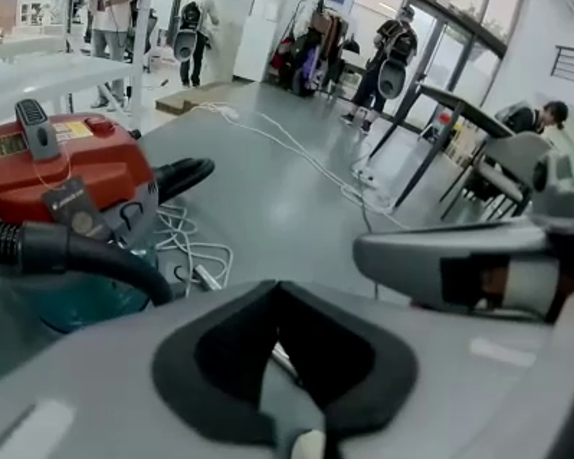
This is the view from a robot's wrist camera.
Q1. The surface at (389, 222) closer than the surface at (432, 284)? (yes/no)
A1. No.

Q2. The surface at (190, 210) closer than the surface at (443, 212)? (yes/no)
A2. Yes.

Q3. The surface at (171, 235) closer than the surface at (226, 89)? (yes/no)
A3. Yes.

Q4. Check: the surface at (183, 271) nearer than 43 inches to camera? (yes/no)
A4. Yes.

